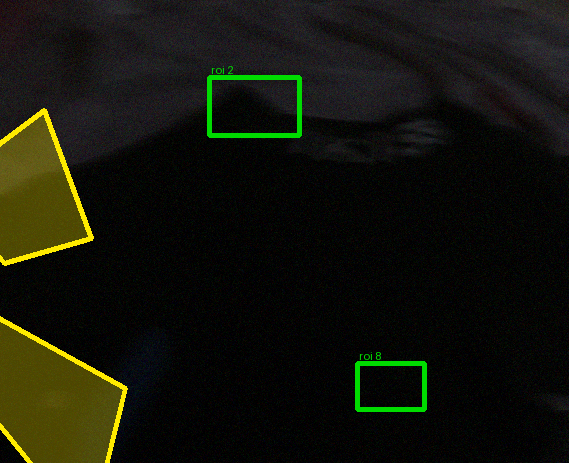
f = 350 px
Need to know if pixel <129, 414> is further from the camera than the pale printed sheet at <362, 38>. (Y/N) N
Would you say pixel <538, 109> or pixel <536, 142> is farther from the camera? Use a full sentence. Comparing how far pixel <538, 109> and pixel <536, 142> are from the camera, the farther is pixel <538, 109>.
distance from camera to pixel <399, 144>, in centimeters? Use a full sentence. The distance from the camera to pixel <399, 144> is 17cm.
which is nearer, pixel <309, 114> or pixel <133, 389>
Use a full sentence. Looking at pixel <309, 114> and pixel <133, 389>, the camera sits closer to pixel <133, 389>.
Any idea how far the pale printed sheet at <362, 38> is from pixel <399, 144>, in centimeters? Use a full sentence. The straight-line distance between the pale printed sheet at <362, 38> and pixel <399, 144> is 16cm.
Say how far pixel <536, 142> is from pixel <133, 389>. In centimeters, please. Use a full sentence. Measured point to point, pixel <536, 142> and pixel <133, 389> are 28cm apart.
